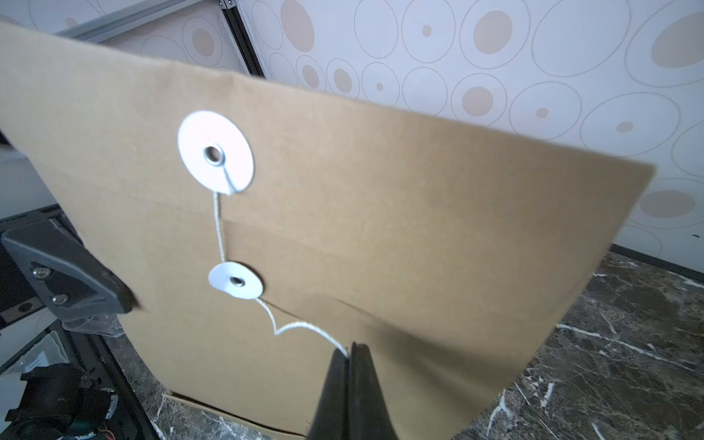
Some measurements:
camera range to point (x=108, y=132) (inches)	3.4
depth of point (x=407, y=322) (inches)	3.6
viewer distance to point (x=306, y=201) (inches)	3.1
point (x=114, y=103) camera range (inches)	3.1
point (x=475, y=349) depth value (inches)	3.5
point (x=306, y=201) distance from point (x=175, y=171) (inches)	2.0
